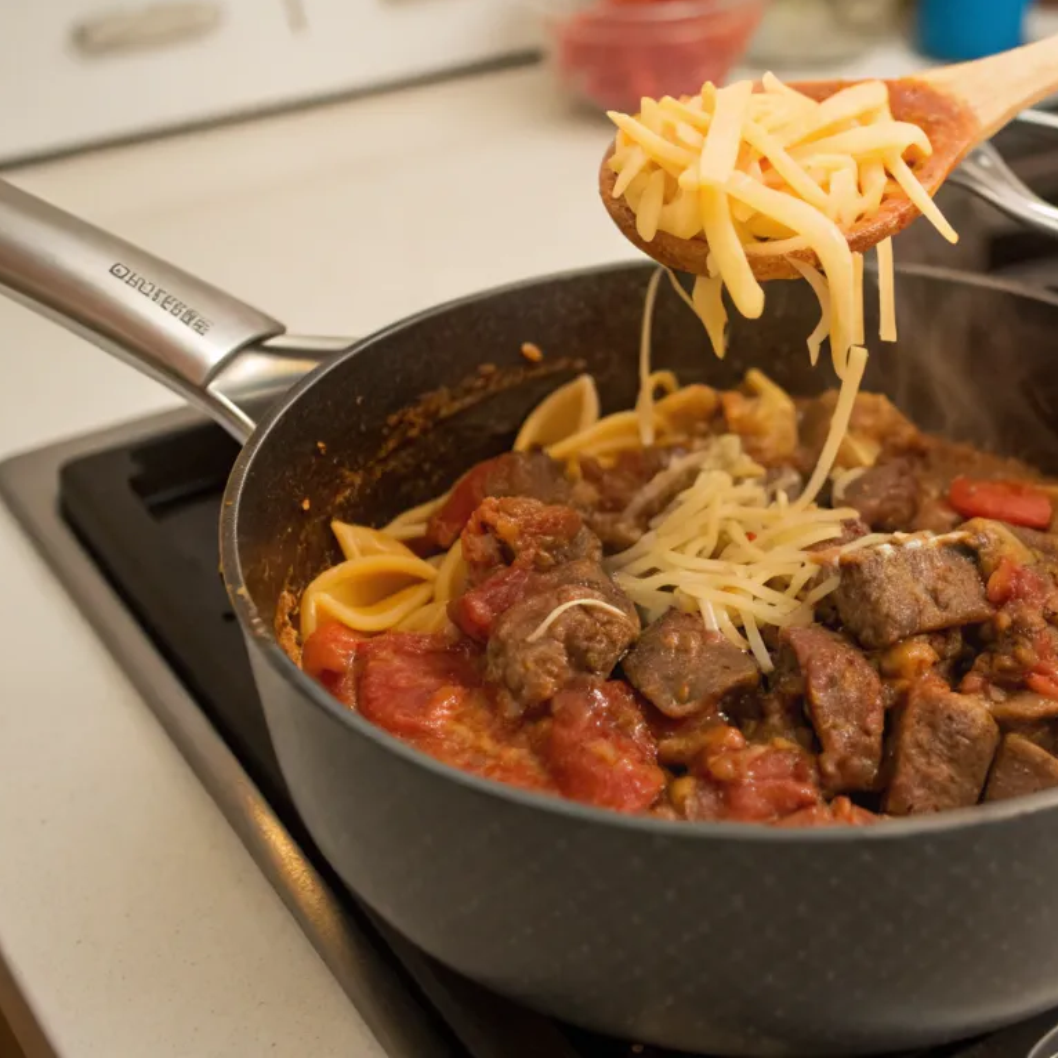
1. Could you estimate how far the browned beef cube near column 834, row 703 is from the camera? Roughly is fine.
48 centimetres
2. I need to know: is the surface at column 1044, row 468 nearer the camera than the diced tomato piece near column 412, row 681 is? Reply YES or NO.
NO
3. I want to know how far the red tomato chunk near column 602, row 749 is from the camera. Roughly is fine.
46 centimetres
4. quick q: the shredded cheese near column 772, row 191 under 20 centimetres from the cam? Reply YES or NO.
NO
